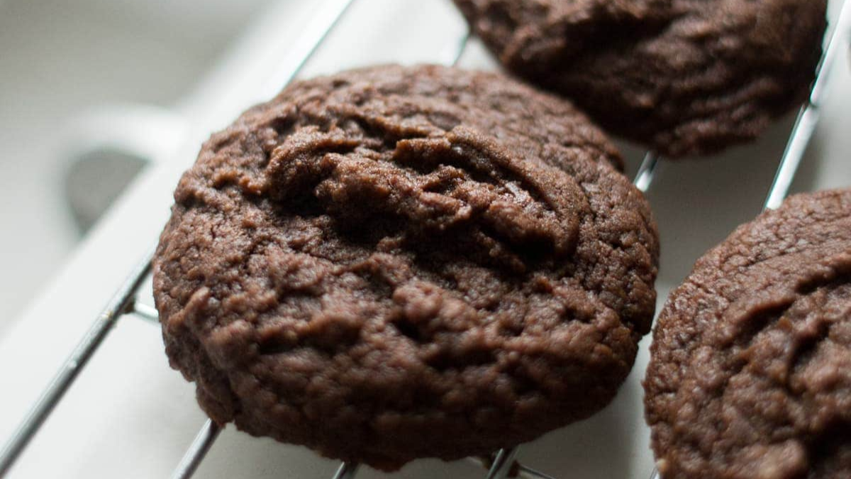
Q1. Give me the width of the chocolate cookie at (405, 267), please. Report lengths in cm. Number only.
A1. 7.2

